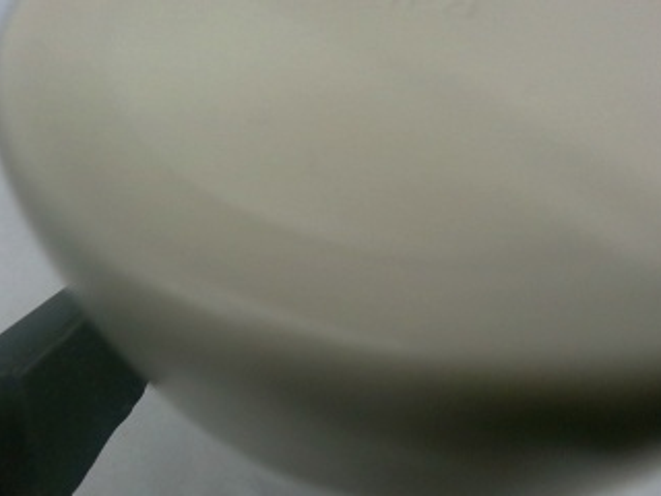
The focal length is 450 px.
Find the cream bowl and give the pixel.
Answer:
(434, 207)

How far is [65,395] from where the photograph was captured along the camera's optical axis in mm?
60

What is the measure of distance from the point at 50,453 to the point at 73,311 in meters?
0.02

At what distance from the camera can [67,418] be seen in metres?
0.06

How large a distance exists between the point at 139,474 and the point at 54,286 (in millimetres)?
73

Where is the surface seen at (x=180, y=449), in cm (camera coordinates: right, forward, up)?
(-4.1, 12.3, -5.5)

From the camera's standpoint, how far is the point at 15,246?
0.541ft

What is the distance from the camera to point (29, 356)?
0.182ft

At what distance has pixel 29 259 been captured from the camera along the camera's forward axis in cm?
16.2

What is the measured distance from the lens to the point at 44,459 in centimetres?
5.6

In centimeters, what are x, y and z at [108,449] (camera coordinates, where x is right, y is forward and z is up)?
(-6.2, 12.4, -5.6)

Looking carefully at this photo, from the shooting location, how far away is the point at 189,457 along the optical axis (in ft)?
0.40

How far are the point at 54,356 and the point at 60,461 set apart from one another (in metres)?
0.01

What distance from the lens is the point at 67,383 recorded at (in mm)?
60
